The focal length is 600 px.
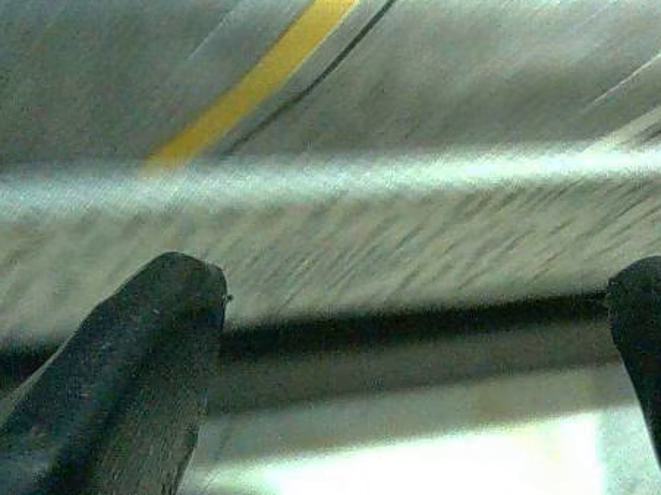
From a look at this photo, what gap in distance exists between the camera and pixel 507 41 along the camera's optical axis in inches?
6.05

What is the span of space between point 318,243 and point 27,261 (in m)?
0.09

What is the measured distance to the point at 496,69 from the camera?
159mm

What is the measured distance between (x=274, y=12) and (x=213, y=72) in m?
0.02

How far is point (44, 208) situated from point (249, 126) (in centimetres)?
6.0

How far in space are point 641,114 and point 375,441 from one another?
0.39 m

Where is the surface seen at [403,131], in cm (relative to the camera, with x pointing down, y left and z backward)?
(-3.3, -2.1, -16.9)

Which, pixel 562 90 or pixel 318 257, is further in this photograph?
pixel 318 257

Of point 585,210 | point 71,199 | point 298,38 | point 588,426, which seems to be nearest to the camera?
point 298,38

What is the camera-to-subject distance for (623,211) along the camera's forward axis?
22.1cm

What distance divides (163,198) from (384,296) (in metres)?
0.13

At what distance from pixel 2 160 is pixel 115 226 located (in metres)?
0.03

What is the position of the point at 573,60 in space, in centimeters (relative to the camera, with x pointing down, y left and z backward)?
(-5.2, -6.7, -16.1)

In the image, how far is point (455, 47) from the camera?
0.15m

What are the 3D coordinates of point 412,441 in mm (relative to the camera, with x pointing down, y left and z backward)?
(165, -70, -507)

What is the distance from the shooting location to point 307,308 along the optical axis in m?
0.27

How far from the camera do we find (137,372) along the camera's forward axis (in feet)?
0.22

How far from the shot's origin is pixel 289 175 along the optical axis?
17.3 centimetres

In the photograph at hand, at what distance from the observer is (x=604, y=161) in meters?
0.19

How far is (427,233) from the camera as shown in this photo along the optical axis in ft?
0.71

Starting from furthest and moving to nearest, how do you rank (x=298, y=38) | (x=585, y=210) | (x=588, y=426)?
(x=588, y=426), (x=585, y=210), (x=298, y=38)

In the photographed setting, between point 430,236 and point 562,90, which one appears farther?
point 430,236

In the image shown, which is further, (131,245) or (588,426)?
(588,426)
